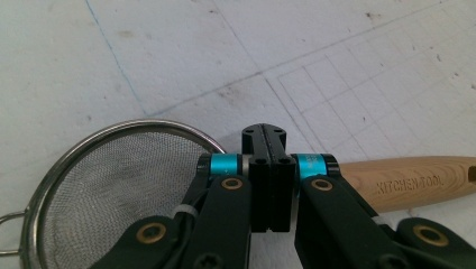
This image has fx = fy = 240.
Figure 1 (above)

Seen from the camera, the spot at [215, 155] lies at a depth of 8.0 centimetres.
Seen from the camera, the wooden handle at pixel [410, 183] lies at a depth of 9.7 centimetres.
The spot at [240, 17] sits 14.5 centimetres from the camera.
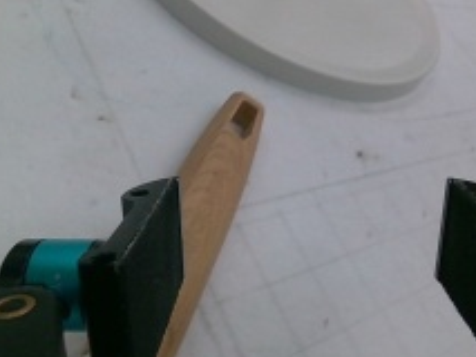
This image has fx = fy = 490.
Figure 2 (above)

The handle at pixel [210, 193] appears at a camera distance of 16.3 centimetres.
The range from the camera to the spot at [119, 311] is 7.0 centimetres.
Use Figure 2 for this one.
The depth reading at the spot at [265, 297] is 16.0 centimetres.
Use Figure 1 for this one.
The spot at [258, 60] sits 13.6 centimetres from the camera.
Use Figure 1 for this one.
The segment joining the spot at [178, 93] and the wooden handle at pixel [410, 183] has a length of 10.8 centimetres.
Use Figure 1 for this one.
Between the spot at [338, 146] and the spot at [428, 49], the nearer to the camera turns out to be the spot at [338, 146].
